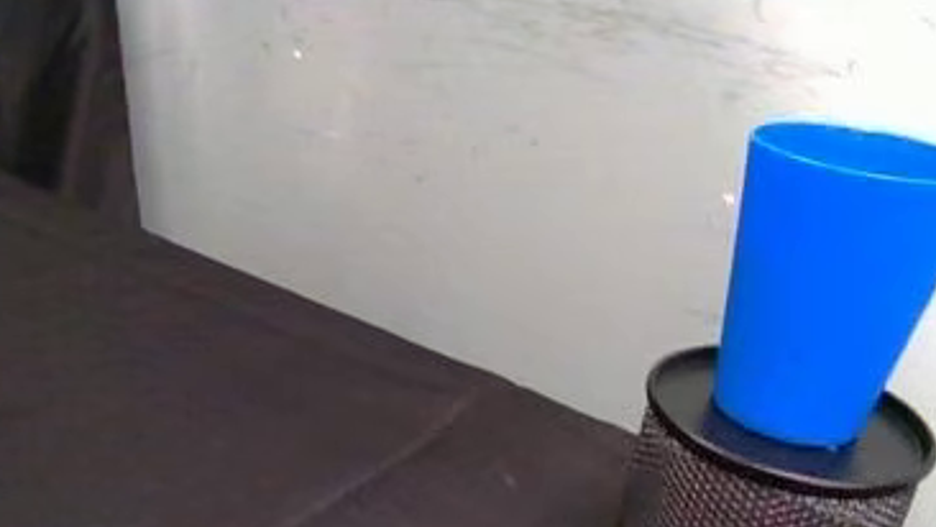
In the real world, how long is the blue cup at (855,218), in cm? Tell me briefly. Physically, the blue cup at (855,218) is about 9.5 centimeters in length.
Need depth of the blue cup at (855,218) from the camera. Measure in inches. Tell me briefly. From the viewpoint of this photo, the blue cup at (855,218) is 10.0 inches away.
